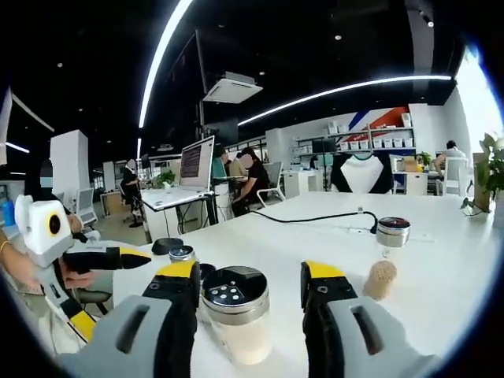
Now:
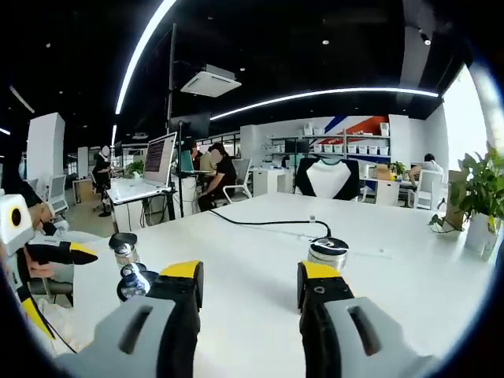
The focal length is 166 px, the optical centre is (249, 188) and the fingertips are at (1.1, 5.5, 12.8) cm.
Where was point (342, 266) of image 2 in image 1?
[405, 246]
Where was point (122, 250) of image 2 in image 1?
[179, 253]
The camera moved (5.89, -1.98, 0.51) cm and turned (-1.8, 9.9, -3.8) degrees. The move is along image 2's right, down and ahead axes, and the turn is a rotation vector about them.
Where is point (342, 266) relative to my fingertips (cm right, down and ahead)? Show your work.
Match in image 1: (405, 246)
Lens distortion: too large to triangulate
Depth by eye ≈ 16.6 cm
Right of the camera ≈ 11.6 cm
Down from the camera ≈ 9.7 cm
From the fingertips = (right, down, depth) - fingertips = (11.6, 9.7, 16.6) - (1.1, 5.5, 12.8) = (10.5, 4.2, 3.8) cm
Between the fingers? no
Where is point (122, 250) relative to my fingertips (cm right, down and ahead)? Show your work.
Match in image 1: (179, 253)
Lens distortion: too large to triangulate
Depth by eye ≈ 20.6 cm
Right of the camera ≈ -21.7 cm
Down from the camera ≈ 10.6 cm
From the fingertips = (right, down, depth) - fingertips = (-21.7, 10.6, 20.6) - (1.1, 5.5, 12.8) = (-22.8, 5.1, 7.8) cm
Between the fingers? no
